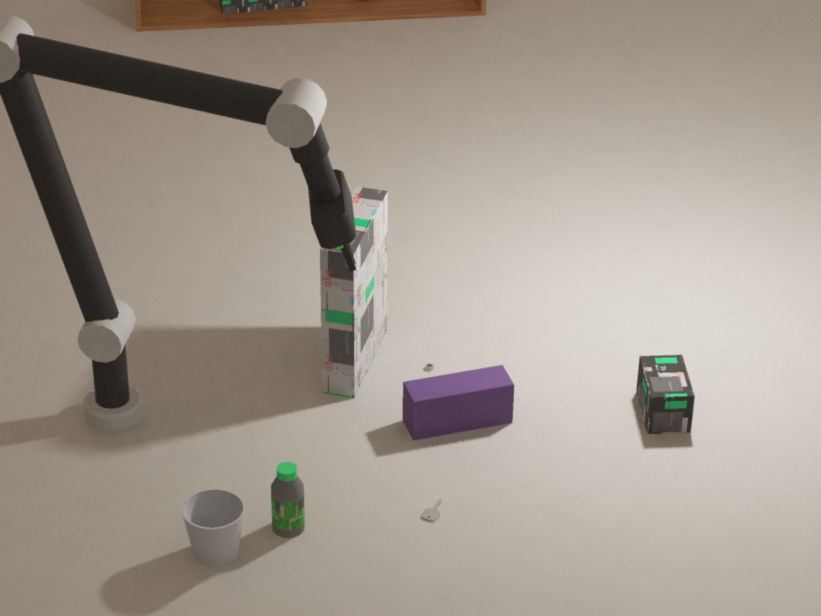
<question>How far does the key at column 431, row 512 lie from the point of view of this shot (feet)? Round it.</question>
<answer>10</answer>
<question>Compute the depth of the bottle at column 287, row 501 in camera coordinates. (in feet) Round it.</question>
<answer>10</answer>
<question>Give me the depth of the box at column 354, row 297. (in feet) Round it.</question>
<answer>11</answer>
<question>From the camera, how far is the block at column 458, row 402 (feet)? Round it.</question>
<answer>11</answer>
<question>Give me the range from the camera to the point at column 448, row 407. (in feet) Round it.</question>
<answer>11</answer>
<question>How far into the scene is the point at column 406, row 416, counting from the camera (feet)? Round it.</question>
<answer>11</answer>
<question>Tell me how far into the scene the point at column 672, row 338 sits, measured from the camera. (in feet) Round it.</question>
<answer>12</answer>
